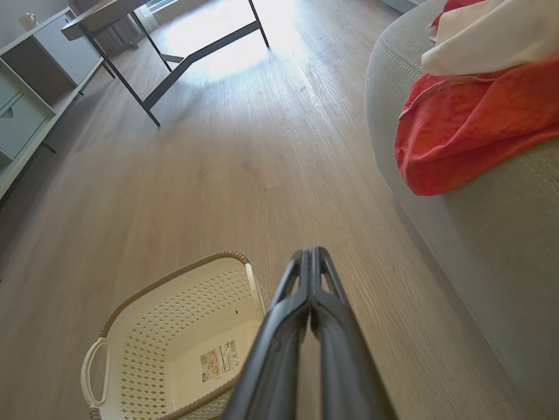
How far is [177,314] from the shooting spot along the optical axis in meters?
0.599

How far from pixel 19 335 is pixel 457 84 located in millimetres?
1196

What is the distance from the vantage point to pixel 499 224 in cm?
21.8

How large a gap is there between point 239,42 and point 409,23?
63.71 inches

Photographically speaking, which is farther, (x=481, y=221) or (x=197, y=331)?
(x=197, y=331)

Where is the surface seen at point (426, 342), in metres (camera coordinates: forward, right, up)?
(0.439, 0.234, -0.212)

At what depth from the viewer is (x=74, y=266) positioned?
96.1cm

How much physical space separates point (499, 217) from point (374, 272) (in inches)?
13.87

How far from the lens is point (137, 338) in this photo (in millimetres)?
561

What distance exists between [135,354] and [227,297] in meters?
0.187

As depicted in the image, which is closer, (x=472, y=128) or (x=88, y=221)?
(x=472, y=128)

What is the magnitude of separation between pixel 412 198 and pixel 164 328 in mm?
532

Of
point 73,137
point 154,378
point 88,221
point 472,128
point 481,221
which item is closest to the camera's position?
point 472,128

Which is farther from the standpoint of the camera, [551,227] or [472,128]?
[472,128]

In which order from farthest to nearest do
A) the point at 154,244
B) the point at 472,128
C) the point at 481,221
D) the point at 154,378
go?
the point at 154,244 > the point at 154,378 > the point at 481,221 > the point at 472,128

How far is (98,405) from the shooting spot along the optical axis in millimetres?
437

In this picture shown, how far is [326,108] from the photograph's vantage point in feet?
3.181

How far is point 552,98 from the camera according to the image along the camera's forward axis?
166 mm

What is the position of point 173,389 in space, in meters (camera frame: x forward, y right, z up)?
(0.565, -0.201, -0.342)

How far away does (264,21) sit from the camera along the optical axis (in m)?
1.853

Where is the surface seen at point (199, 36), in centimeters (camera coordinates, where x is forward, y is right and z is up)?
(210.9, -57.4, 124.7)

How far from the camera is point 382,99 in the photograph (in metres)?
0.395

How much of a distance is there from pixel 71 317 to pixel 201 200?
0.464 meters
